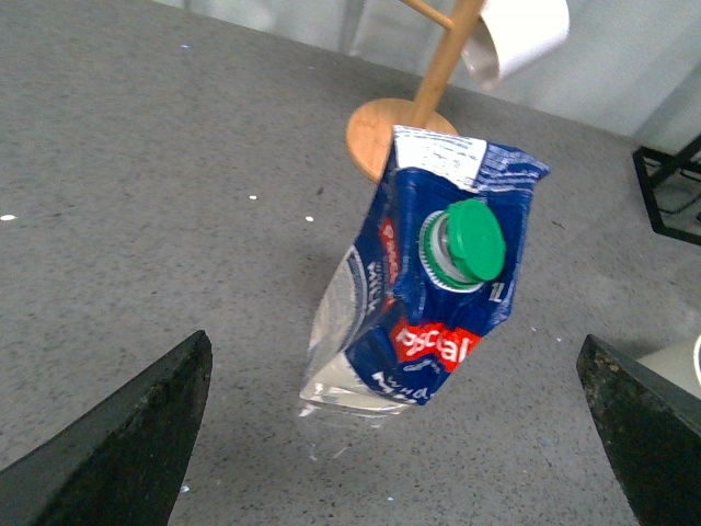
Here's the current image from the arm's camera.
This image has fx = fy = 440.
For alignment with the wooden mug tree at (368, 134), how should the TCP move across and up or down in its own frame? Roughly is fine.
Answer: Right: 1 centimetre / down: 4 centimetres.
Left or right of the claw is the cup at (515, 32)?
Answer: Right.
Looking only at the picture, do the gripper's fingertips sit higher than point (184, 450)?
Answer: Yes.
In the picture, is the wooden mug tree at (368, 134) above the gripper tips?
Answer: Yes.
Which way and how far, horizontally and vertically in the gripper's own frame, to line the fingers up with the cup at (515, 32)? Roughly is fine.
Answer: Shift 12 centimetres to the right and 6 centimetres up.
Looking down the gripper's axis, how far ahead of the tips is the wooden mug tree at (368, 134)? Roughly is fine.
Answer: Approximately 38 centimetres.
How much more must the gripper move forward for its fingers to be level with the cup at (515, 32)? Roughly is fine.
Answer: Approximately 31 centimetres.
